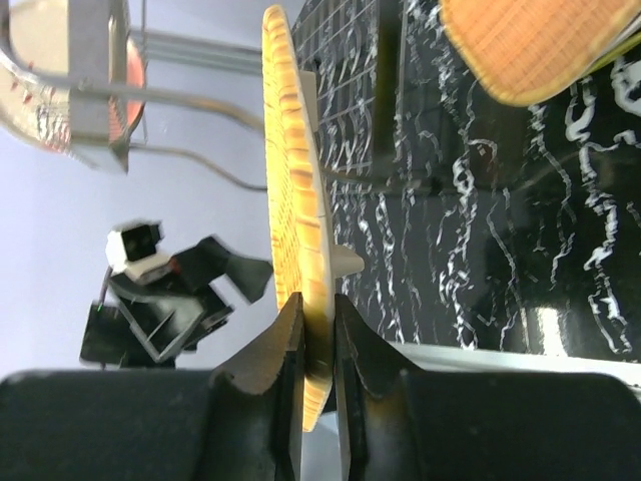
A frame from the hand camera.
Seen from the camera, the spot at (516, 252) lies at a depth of 14.1 in.
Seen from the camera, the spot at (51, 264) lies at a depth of 30.9 in.
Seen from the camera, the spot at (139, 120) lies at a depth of 24.8 in.
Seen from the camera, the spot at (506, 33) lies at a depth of 12.5 in.
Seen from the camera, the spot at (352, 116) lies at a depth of 25.5 in.
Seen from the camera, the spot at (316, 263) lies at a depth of 4.9 in.
